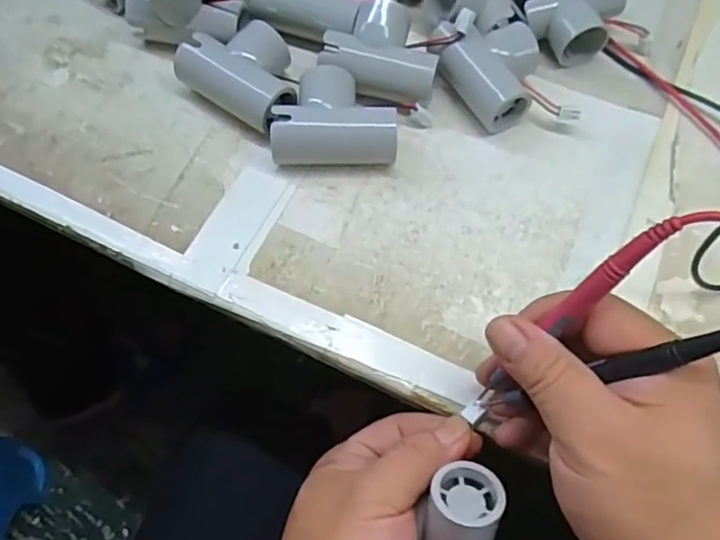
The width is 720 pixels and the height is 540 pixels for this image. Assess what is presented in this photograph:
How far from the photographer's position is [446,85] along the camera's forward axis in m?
0.397

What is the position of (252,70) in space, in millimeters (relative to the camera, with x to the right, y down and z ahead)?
(-65, -122, 367)

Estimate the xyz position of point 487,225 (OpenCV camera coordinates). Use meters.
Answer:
(0.076, -0.026, 0.353)

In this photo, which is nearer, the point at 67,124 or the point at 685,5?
the point at 67,124

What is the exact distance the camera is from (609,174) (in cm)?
36.8

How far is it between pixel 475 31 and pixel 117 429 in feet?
3.139

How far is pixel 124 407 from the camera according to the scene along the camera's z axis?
107.4 centimetres

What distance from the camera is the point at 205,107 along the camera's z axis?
0.391 meters

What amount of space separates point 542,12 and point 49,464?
100.5 centimetres

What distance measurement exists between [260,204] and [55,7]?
8.97 inches

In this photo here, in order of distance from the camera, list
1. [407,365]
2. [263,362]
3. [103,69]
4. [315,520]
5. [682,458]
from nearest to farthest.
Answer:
[682,458]
[315,520]
[407,365]
[103,69]
[263,362]

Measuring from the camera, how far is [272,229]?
350 mm

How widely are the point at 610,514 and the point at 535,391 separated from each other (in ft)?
0.170

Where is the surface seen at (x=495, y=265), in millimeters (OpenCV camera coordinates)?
(78, -3, 342)

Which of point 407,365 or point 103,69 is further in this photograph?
point 103,69

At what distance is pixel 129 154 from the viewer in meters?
0.372

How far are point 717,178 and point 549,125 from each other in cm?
10.7

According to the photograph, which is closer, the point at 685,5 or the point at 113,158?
the point at 113,158

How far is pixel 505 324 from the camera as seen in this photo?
0.255 metres

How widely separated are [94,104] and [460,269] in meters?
0.259

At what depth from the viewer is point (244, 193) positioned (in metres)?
0.362

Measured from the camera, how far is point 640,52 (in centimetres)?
41.0

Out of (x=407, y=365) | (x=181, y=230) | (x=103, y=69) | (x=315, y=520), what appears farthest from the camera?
(x=103, y=69)
